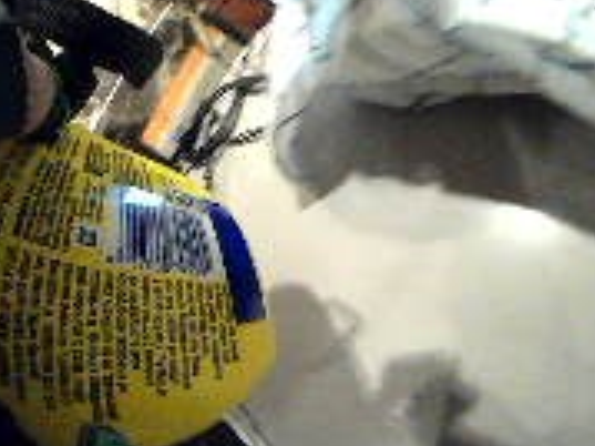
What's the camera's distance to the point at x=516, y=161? Roughly 13.6 cm.
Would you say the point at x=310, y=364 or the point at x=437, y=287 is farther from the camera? The point at x=310, y=364.
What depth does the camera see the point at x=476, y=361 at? Roughly 12.4 cm.
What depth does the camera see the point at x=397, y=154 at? Roughly 19.6 cm.
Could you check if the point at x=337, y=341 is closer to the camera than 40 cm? Yes.
